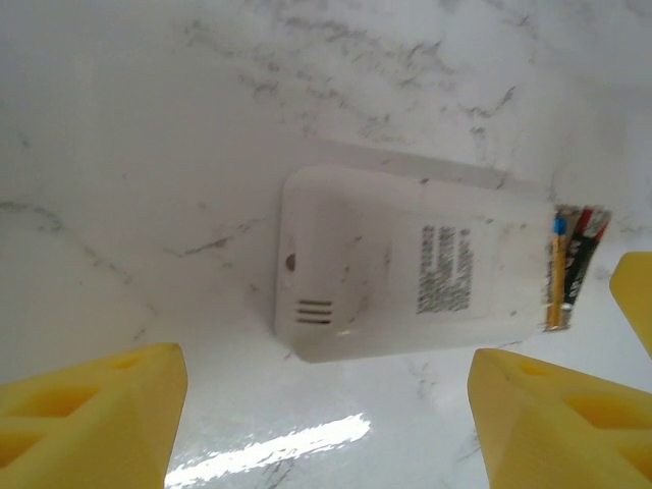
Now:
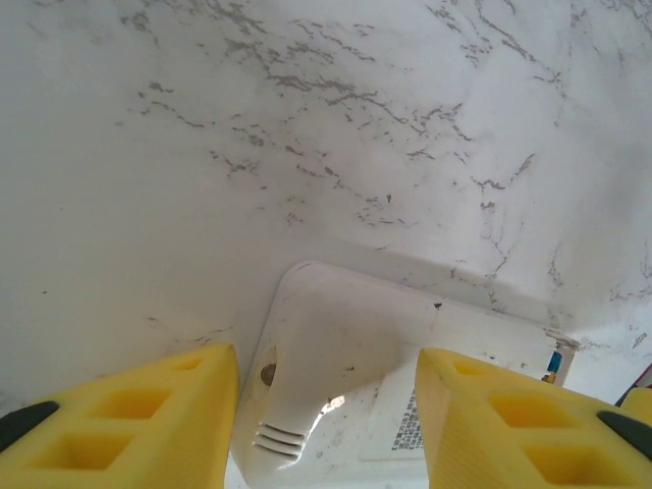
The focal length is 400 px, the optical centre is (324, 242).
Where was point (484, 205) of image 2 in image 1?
[474, 130]
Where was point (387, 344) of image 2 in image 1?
[396, 223]
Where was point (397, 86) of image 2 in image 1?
[383, 26]
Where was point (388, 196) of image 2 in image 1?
[387, 116]
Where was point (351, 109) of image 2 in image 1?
[347, 44]
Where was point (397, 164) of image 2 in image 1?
[391, 90]
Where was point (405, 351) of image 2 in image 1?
[413, 230]
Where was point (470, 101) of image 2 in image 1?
[447, 39]
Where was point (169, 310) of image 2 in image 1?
[215, 200]
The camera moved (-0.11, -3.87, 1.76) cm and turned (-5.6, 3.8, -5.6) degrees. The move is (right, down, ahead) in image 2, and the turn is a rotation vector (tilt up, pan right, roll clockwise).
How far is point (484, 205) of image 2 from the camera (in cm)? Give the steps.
Same point in image 1: (474, 130)
Lens distortion: small
Corrected for the turn = (474, 130) rotated by (5.6, -3.8, 5.6) degrees = (461, 104)
Disparity in y = 104 - 205 = -101 px
Pixels from centre = 104 - 242 = -138 px
Depth = (focal length · move down - pixels from centre · move ahead) / disparity = (400 · (-3.87) - (-138) · 1.76) / (-101) = (-1548 - (-242.88)) / (-101) = -1305.12 / (-101) = 12.9 cm
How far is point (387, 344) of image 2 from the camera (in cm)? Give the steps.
Same point in image 1: (396, 223)
Lens distortion: small
Corrected for the turn = (396, 223) rotated by (5.6, -3.8, 5.6) degrees = (373, 190)
Disparity in y = 190 - 344 = -154 px
Pixels from centre = 190 - 242 = -52 px
Depth = (focal length · move down - pixels from centre · move ahead) / disparity = (400 · (-3.87) - (-52) · 1.76) / (-154) = (-1548 - (-91.52)) / (-154) = -1456.48 / (-154) = 9.5 cm
